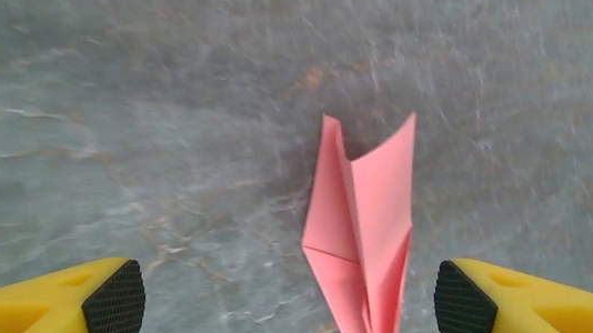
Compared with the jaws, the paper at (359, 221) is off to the right.
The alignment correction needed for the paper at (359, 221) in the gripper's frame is 4.4 centimetres to the right and 10.8 centimetres down.
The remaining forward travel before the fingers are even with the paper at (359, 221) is 15.1 centimetres.
